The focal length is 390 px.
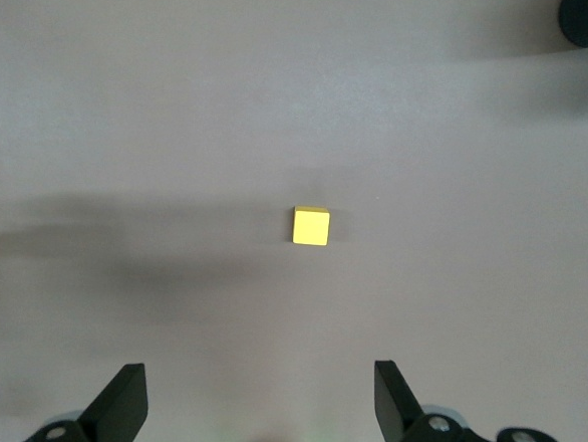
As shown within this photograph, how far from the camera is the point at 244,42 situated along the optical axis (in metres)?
0.561

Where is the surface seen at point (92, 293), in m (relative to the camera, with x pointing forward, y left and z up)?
(0.632, 0.333, -0.121)

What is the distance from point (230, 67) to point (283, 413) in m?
0.581

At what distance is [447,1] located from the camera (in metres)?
0.554

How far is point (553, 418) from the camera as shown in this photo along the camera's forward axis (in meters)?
0.688

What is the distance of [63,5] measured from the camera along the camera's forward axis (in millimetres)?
545

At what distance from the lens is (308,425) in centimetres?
68.6

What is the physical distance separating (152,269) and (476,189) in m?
0.530

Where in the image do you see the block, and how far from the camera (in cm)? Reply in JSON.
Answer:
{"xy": [311, 227], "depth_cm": 56.5}

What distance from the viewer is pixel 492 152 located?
0.596 meters

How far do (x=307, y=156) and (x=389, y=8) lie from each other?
0.777 ft

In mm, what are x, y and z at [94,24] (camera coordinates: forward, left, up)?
(551, 286, 282)

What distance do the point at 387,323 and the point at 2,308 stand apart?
0.647 meters

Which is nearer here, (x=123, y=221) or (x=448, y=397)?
(x=123, y=221)

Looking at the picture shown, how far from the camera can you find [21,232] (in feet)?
1.998

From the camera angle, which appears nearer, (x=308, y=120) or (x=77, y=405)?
(x=308, y=120)

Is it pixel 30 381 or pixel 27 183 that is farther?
pixel 30 381

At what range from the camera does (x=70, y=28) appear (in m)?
0.551
